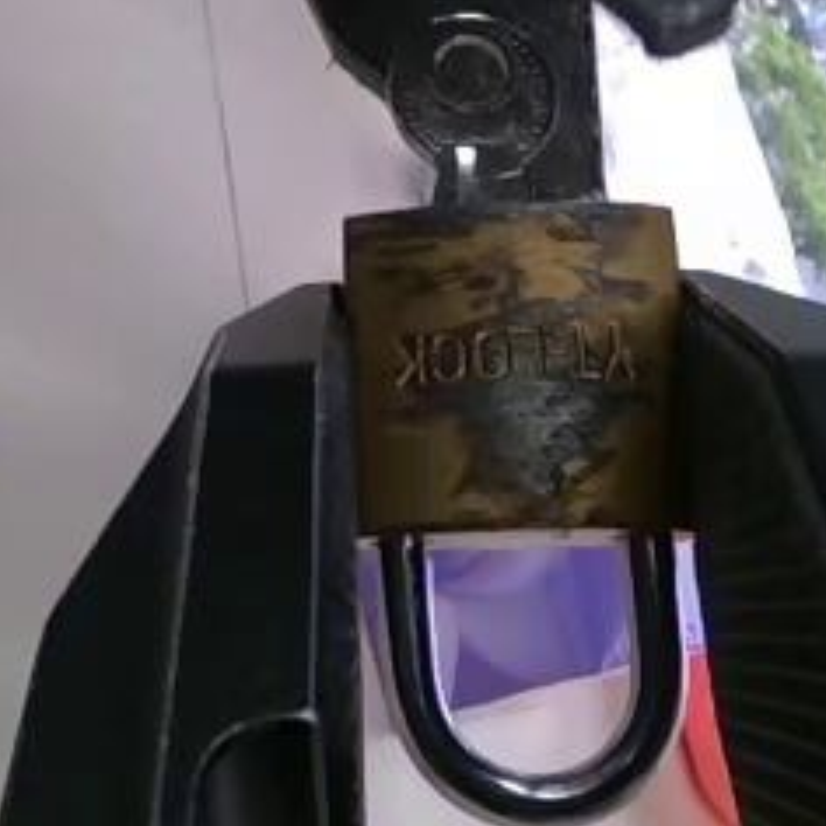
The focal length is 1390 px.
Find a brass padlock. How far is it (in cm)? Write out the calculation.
Location: (505, 355)
Endpoints: (512, 204), (512, 530)
Size in pixels = 530 - 204 = 326 px
Actual size ~ 2.2 cm
Distance from the camera = focal length * actual size / size in pixels = 1390 * 2.2 / 326 = 9.4 cm
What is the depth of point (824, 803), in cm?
6.6
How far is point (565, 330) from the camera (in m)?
0.095
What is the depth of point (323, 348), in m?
0.086
